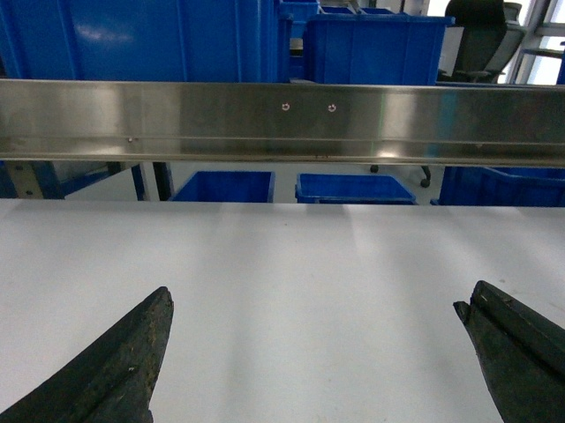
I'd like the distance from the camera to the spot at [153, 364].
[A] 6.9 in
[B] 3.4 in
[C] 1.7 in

B

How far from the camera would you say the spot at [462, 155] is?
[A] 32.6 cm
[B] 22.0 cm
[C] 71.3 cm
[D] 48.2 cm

D

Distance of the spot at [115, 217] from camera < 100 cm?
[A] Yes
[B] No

A

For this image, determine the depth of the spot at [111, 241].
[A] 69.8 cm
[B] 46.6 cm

B

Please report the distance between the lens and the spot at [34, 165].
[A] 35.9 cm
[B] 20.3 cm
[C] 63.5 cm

C

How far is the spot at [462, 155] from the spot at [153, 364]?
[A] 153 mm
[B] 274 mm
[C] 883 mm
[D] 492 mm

D

